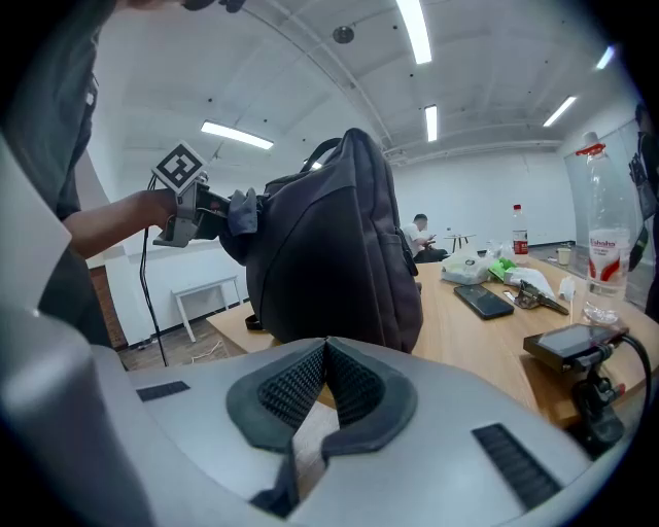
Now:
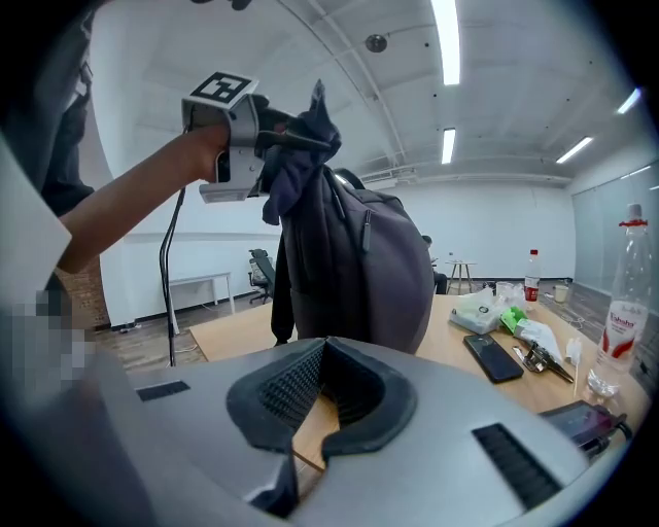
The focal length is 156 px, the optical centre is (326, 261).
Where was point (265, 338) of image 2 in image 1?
hidden
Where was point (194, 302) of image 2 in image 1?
[205, 310]
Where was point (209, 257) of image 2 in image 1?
[213, 265]
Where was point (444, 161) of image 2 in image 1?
[430, 139]
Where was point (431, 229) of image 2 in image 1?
[426, 208]
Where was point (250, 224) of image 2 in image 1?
hidden
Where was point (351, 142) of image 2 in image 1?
[336, 133]
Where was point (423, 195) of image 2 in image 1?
[414, 175]
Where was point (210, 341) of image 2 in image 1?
[226, 323]
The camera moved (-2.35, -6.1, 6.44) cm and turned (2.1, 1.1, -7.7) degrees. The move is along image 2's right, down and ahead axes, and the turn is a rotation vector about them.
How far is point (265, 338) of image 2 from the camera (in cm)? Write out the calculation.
Match in image 1: hidden, so can't triangulate
Depth ≈ 41.7 cm
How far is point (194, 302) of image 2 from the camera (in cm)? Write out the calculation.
Match in image 1: (205, 310)
Lens distortion: too large to triangulate
Depth ≈ 246.2 cm
